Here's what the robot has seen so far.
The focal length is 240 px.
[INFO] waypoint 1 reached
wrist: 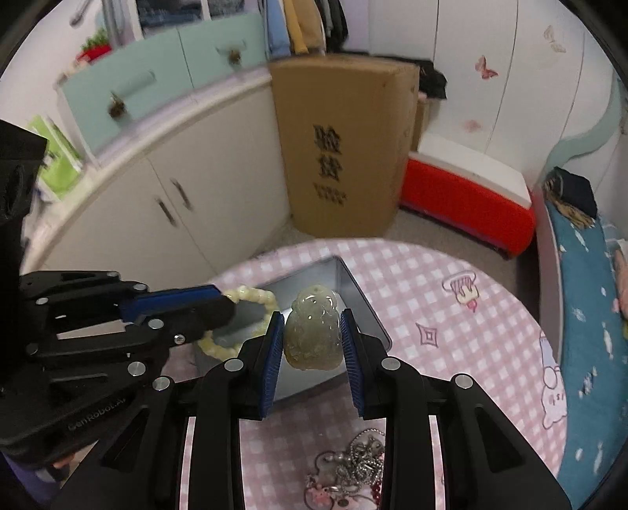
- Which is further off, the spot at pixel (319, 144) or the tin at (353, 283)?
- The spot at pixel (319, 144), I'd say.
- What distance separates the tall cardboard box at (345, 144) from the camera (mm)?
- Estimated at 742 mm.
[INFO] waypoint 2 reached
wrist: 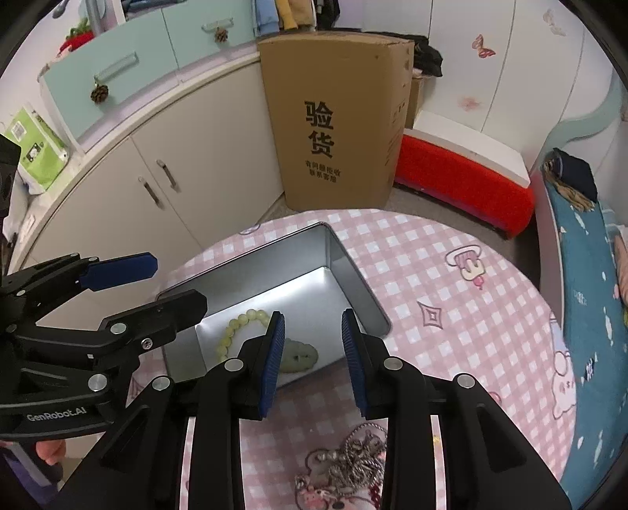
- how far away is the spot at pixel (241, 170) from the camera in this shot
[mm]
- I'd say 841 mm.
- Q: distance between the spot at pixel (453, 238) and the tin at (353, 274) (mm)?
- The distance is about 159 mm.
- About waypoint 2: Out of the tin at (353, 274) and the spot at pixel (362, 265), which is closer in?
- The tin at (353, 274).
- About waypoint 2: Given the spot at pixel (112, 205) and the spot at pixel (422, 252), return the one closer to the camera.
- I'd say the spot at pixel (422, 252).
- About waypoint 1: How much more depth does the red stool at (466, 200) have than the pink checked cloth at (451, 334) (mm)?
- Roughly 747 mm farther from the camera.
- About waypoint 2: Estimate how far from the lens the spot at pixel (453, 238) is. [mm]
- 240 mm or so.
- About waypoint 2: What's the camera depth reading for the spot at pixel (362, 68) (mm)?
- Close to 487 mm.
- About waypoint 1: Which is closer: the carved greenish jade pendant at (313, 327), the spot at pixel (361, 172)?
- Going with the carved greenish jade pendant at (313, 327).
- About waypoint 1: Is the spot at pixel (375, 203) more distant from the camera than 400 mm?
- Yes.
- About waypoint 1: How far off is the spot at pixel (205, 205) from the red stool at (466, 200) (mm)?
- ~1130 mm
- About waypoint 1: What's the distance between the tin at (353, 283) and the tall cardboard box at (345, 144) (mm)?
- Straight line: 690 mm.
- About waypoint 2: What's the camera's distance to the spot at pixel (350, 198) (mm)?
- Around 958 mm.
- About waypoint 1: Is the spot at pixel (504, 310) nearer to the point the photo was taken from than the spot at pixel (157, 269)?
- Yes.
